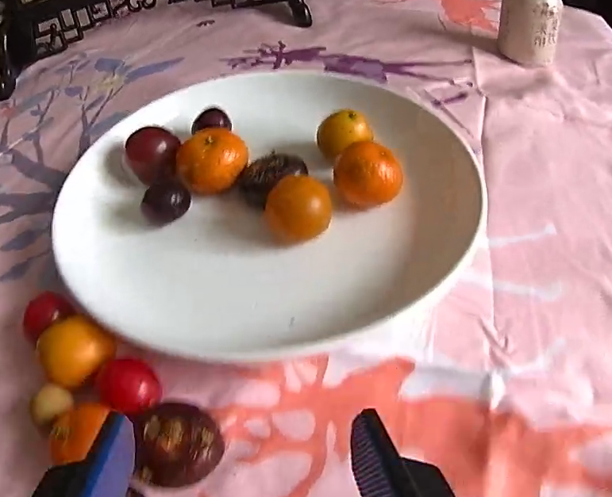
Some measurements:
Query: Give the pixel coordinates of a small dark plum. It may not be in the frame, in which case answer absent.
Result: (165,200)
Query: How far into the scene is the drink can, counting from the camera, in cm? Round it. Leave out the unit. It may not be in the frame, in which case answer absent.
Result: 41
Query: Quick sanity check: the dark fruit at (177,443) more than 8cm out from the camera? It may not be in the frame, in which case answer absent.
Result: Yep.
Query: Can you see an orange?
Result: Yep.
